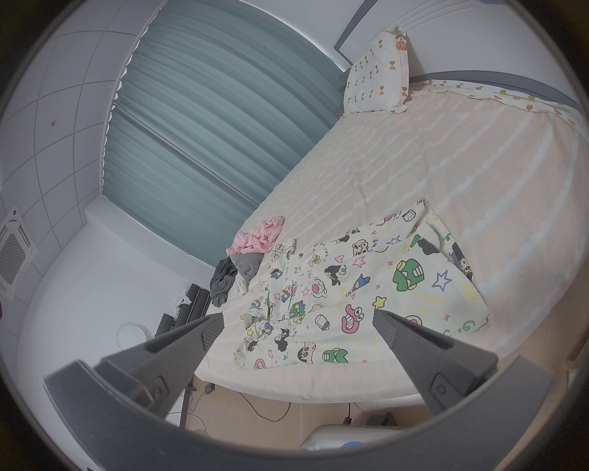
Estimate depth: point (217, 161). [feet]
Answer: about 5.1 feet
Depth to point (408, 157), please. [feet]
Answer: about 1.1 feet
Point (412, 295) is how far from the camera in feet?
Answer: about 0.6 feet
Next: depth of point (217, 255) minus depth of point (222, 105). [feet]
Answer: about 4.3 feet
